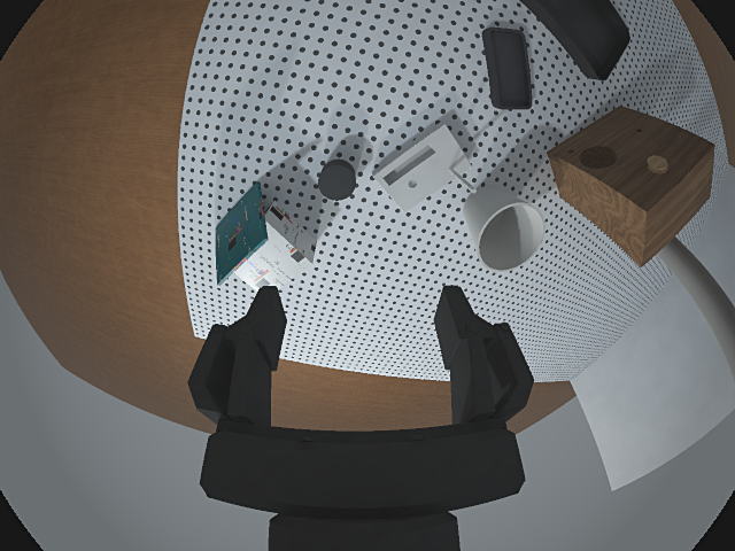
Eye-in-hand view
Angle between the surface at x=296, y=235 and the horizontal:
90 deg
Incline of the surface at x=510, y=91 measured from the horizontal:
0 deg
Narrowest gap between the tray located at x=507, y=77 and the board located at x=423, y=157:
2.6 inches
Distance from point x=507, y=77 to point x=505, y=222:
7.2 inches
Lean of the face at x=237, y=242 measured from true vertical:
29 deg
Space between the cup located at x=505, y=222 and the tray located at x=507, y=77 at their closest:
3.8 inches
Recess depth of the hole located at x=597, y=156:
0.8 inches
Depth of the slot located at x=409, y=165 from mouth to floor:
0.5 inches
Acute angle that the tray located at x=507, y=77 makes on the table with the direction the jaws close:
77 deg
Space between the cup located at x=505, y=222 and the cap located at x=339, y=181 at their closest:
5.2 inches
